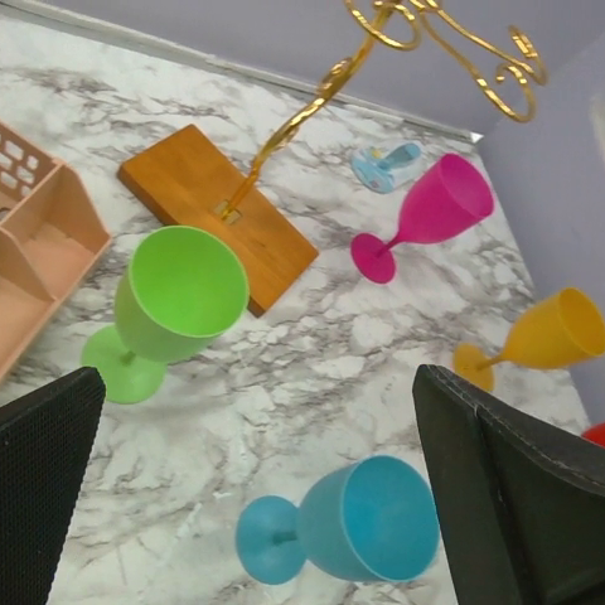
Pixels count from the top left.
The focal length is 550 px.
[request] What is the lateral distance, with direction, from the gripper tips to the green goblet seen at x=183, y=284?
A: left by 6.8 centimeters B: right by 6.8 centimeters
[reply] A
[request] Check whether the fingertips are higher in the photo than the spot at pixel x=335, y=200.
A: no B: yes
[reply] A
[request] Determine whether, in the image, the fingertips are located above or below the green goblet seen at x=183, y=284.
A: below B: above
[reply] A
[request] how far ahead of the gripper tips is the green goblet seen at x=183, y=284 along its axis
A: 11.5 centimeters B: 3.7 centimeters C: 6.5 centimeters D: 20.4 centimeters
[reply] D
